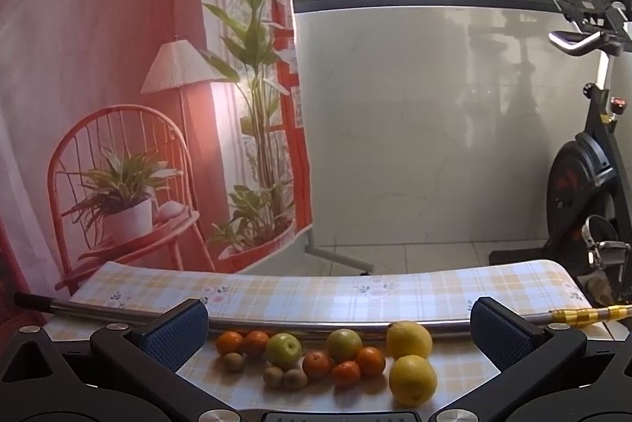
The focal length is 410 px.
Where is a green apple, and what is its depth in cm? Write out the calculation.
Pixel: (283, 349)
Endpoints: (267, 342), (299, 358)
Size in pixels = √((299 - 267)² + (358 - 342)²) = 36 px
Actual size ≈ 4.6 cm
Depth = focal length × actual size / size in pixels = 410 × 4.6 / 36 = 52.4 cm
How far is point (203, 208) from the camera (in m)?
1.112
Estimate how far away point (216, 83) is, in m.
1.061
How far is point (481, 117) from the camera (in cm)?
149.1
